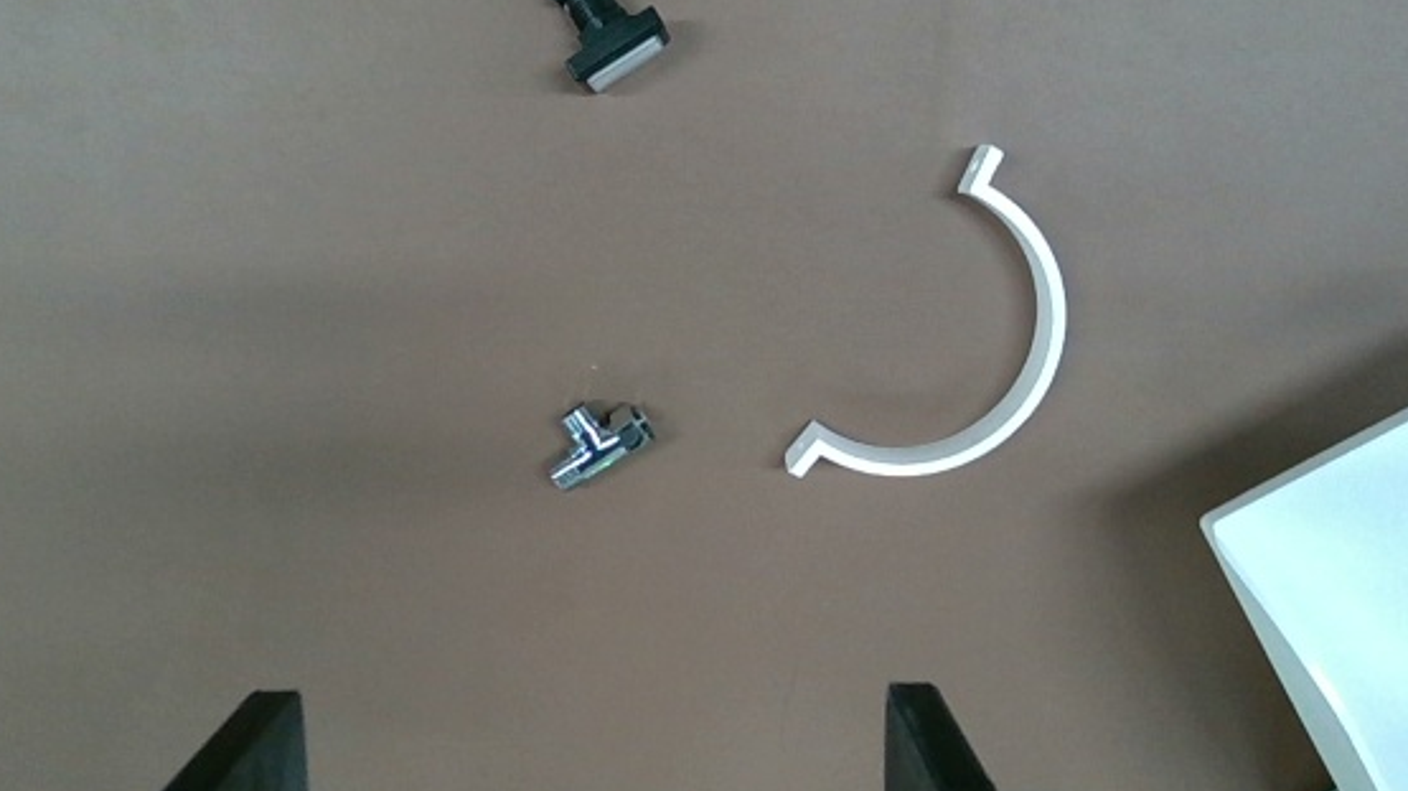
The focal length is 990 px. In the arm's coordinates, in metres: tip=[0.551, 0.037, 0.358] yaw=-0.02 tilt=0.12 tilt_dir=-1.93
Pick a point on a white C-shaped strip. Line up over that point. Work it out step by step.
White C-shaped strip: at (895, 464)
Going straight down, the gripper lands at: (671, 315)
Error right in the image ≈ 0.118 m
Error up in the image ≈ -0.079 m
Image right, in the arm's axes = (cos(yaw), sin(yaw)) = (cos(-0.02), sin(-0.02)) = (1.000, -0.020)
Image up, in the arm's axes = (-sin(yaw), cos(yaw)) = (0.020, 1.000)
Move = error right × image right + error up × image up = 0.118 × (1.000, -0.020) + (-0.079) × (0.020, 1.000) = (0.116, -0.081) m
Goal = tip + move = (0.551, 0.037) + (0.116, -0.081) = (0.667, -0.044) m
Length of the move = √(0.116² + (-0.081)²) = 0.141 m
Already lined up (within 0.02 m)? 0.141 ≥ 0.02, so no
